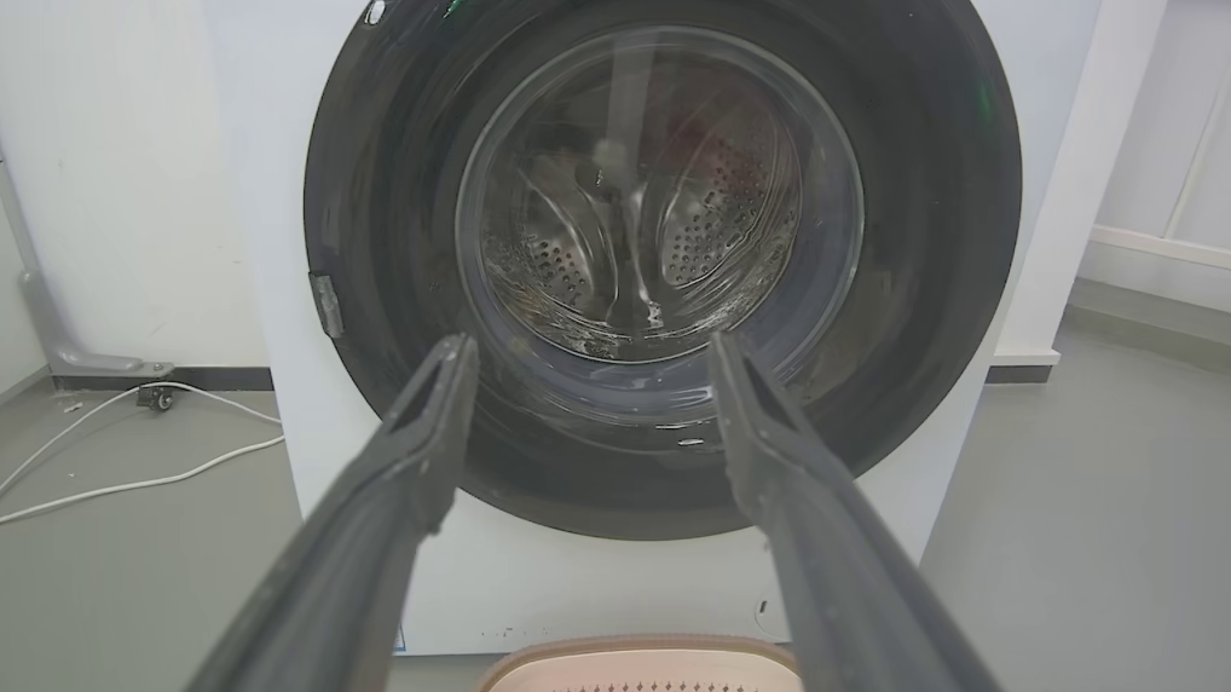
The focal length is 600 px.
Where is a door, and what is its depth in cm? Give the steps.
Location: (948, 212)
Edge pixels: (305, 218), (1018, 218)
Size in pixels = 1018 - 305 = 713 px
Physical size ≈ 48.5 cm
Depth = focal length · physical size / size in pixels = 600 · 48.5 / 713 = 40.8 cm
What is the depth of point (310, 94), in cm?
39.2
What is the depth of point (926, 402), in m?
0.459
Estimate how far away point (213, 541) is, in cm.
80.5
